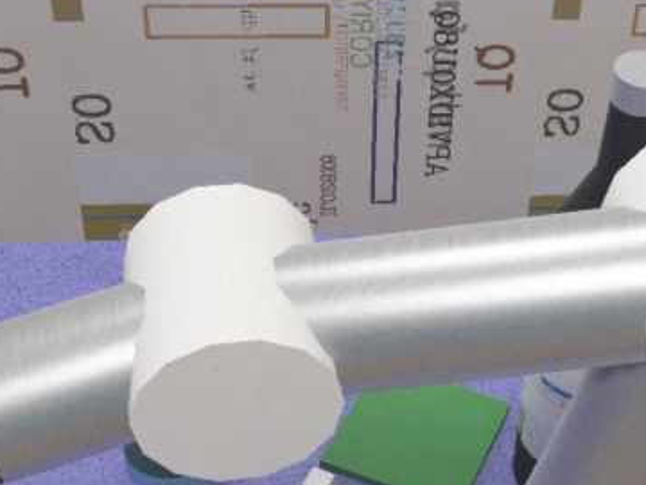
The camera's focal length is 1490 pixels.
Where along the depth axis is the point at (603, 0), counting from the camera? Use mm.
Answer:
about 1182 millimeters
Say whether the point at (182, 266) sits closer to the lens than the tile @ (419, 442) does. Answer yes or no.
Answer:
yes
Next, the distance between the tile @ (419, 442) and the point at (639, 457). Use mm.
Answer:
about 482 millimeters
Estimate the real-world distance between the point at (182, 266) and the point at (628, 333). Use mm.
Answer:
about 124 millimeters
